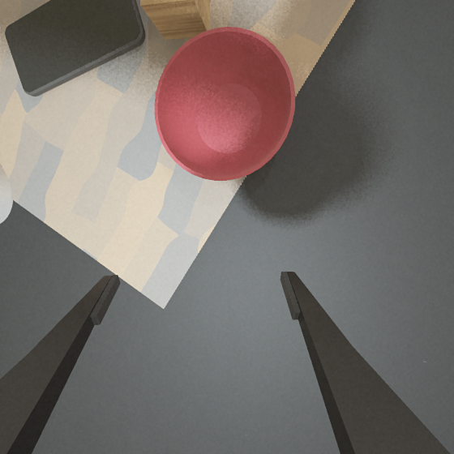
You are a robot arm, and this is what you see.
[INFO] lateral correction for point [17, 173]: left
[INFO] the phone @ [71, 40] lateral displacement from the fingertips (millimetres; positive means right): -136
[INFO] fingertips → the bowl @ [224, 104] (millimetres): 176
